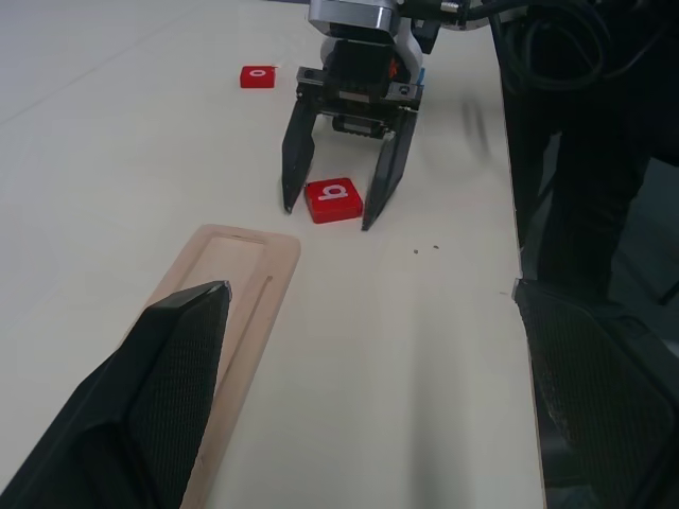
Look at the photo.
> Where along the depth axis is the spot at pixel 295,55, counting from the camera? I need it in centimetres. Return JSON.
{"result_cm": 43.9}
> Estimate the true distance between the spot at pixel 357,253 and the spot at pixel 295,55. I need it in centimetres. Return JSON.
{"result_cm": 30.1}
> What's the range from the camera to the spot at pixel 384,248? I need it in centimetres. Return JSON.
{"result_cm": 23.4}
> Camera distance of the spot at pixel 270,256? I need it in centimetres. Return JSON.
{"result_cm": 22.3}
